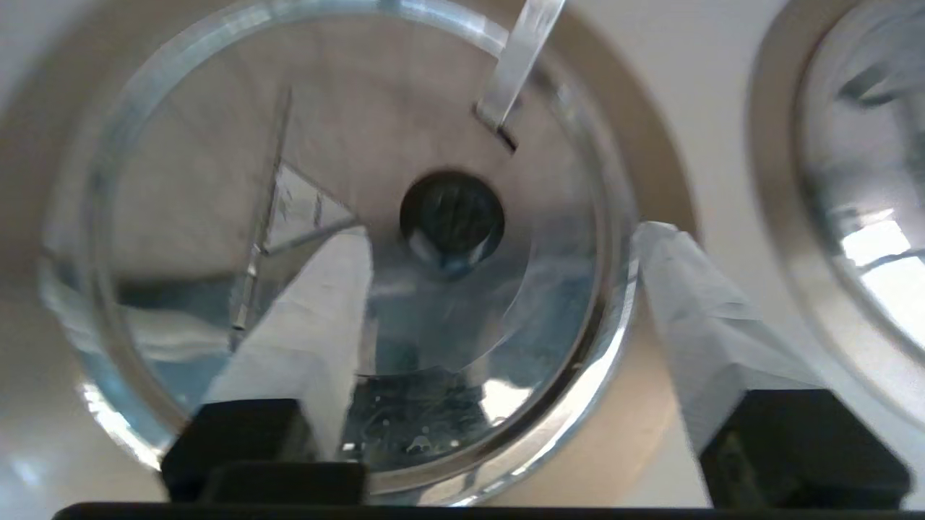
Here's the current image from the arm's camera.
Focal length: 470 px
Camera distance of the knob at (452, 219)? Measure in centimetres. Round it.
approx. 20 centimetres

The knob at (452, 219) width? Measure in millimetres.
approx. 43 millimetres

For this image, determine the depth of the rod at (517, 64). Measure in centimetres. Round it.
approx. 22 centimetres

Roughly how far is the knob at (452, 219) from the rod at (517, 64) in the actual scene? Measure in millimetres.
approx. 83 millimetres

